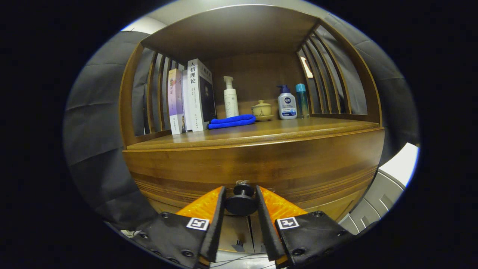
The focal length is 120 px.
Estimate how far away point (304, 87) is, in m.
0.358
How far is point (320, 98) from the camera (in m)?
0.338
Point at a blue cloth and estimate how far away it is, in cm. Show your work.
Pixel: (243, 120)
Opposite edges: (207, 124), (255, 118)
Size in pixels = √((255 - 207)² + (124 - 118)²) = 48 px
Physical size ≈ 14.0 cm
Depth = focal length × physical size / size in pixels = 120 × 14.0 / 48 = 35.0 cm
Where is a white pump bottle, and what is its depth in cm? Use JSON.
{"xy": [229, 92], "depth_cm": 38.4}
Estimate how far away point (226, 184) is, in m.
0.145
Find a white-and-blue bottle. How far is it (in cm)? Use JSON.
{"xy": [286, 99], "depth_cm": 37.9}
